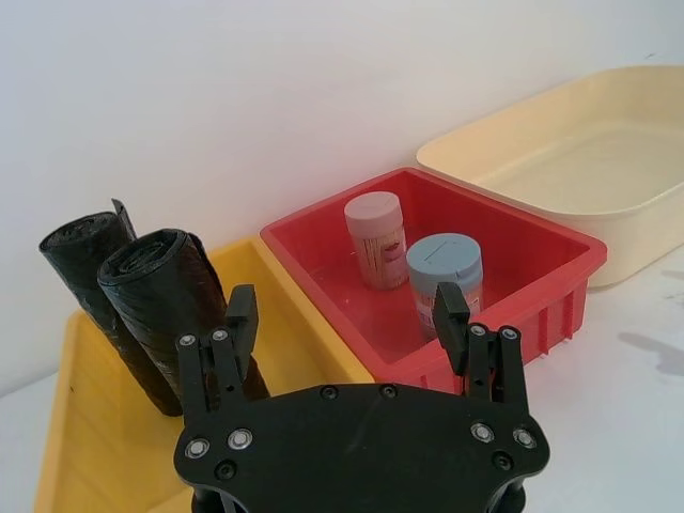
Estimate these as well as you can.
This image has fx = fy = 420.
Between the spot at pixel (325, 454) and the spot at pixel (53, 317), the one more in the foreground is the spot at pixel (325, 454).
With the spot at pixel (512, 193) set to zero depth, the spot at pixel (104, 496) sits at -29 centimeters.
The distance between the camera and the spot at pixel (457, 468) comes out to 10 centimeters.
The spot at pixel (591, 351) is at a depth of 31 centimeters.
